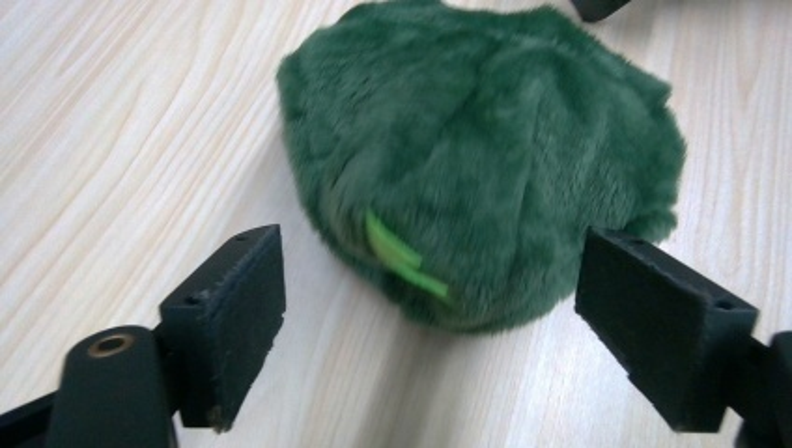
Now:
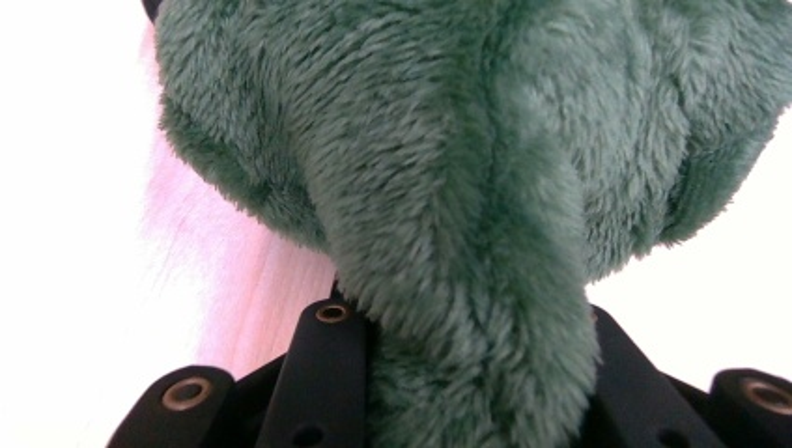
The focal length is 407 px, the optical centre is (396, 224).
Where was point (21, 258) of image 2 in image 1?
[191, 246]
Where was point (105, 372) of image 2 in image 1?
hidden
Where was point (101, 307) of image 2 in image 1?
hidden
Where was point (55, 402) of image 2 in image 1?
hidden
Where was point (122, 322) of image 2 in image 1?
hidden
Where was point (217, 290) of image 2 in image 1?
[316, 278]
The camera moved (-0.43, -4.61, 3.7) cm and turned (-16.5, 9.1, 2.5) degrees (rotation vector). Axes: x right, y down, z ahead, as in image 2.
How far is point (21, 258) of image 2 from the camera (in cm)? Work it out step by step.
Same point in image 1: (191, 246)
Lens distortion: small
Corrected for the turn = (191, 246) rotated by (16.5, -9.1, -2.5) degrees = (94, 135)
Parallax in y = 135 − 258 = -123 px
Pixels from centre = 135 − 224 = -89 px
Depth = (focal length × move down − pixels from centre × move ahead) ÷ parallax = (407 × (-4.61) − (-89) × 3.7) ÷ (-123) = (-1876.27 − (-329.3)) ÷ (-123) = -1546.97 ÷ (-123) = 12.6 cm
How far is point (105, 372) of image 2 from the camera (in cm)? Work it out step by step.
Same point in image 1: hidden, so can't triangulate
Estimated depth ≈ 12.5 cm
